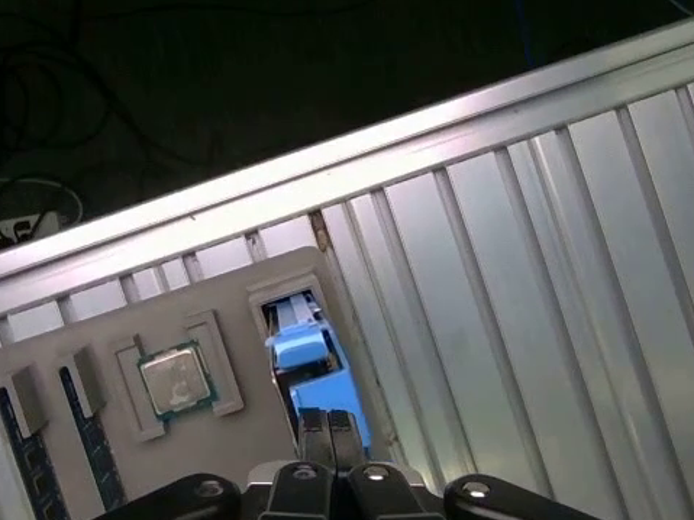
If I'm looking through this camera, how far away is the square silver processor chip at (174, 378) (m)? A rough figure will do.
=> 0.32 meters
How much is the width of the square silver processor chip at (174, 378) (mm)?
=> 32 millimeters
